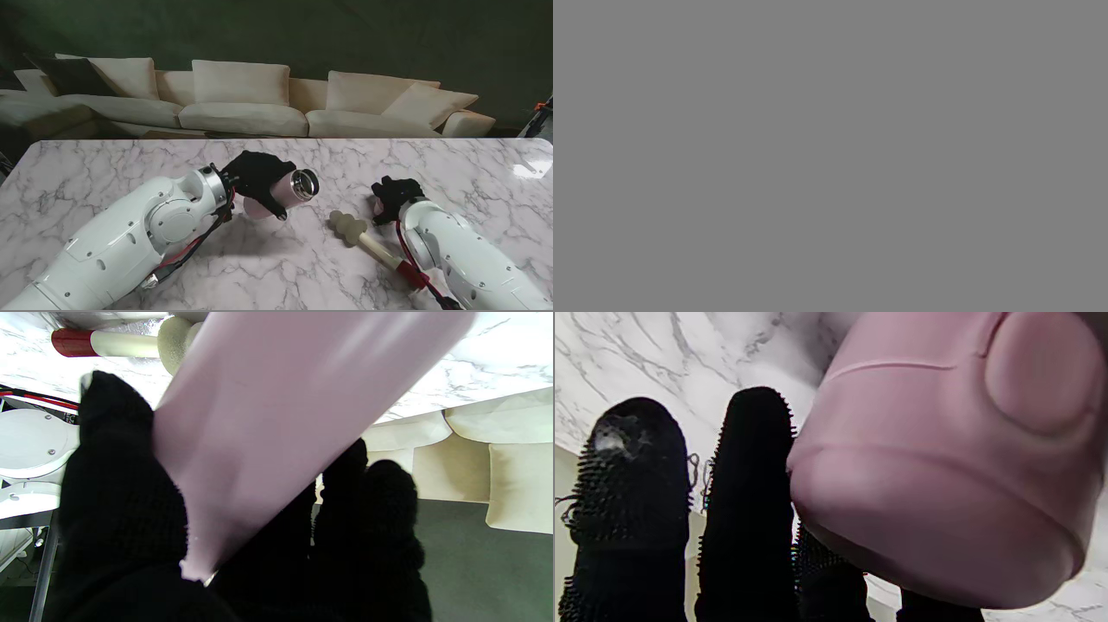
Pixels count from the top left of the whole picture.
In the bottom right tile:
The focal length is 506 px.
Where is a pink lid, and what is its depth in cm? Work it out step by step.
Pixel: (956, 443)
Opposite edges: (814, 405), (1102, 474)
Size in pixels = sqrt((1102 - 814)**2 + (474 - 405)**2) = 296 px
True size ~ 4.9 cm
Distance from the camera = focal length * true size / size in pixels = 506 * 4.9 / 296 = 8.4 cm
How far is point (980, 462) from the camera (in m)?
0.078
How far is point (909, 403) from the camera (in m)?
0.084
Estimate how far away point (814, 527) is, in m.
0.089
